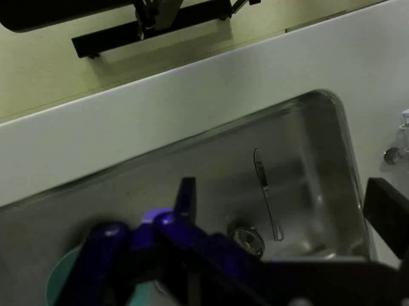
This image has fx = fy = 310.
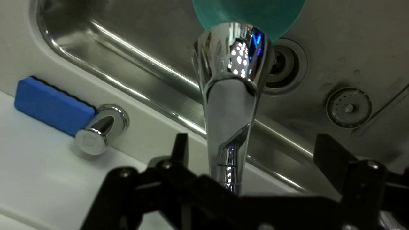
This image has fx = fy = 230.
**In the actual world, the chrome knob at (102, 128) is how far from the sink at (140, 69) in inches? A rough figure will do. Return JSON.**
{"answer_in": 6}

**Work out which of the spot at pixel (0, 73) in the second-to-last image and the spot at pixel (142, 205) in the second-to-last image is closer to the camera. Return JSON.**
{"answer": "spot at pixel (142, 205) in the second-to-last image"}

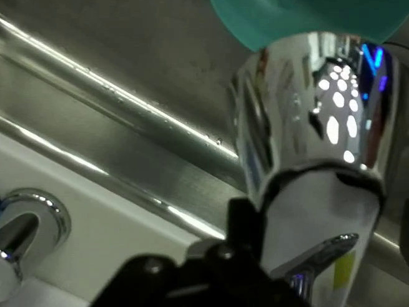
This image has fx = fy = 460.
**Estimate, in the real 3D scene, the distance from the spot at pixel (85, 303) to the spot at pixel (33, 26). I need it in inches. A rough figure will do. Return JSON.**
{"answer_in": 10}

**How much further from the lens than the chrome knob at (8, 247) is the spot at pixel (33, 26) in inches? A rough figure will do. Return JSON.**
{"answer_in": 5}

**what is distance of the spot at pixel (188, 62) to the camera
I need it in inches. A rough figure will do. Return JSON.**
{"answer_in": 17}

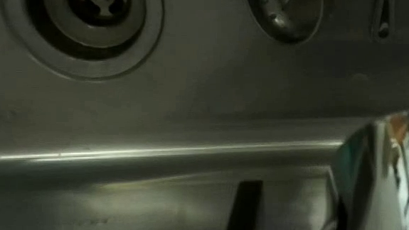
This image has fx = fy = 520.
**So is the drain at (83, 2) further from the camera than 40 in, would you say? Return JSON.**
{"answer": false}

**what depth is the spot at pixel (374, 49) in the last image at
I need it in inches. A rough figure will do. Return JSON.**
{"answer_in": 16}

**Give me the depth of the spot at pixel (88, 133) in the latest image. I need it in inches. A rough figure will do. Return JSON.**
{"answer_in": 18}

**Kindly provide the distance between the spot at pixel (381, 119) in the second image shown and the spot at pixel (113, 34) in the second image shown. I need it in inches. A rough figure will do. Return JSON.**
{"answer_in": 22}

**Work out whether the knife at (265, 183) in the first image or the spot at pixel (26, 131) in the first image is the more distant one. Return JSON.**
{"answer": "knife at (265, 183) in the first image"}

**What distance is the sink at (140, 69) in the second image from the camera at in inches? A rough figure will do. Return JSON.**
{"answer_in": 17}

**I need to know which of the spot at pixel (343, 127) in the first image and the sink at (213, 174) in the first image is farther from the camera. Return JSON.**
{"answer": "sink at (213, 174) in the first image"}

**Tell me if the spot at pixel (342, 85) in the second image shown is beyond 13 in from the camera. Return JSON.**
{"answer": true}

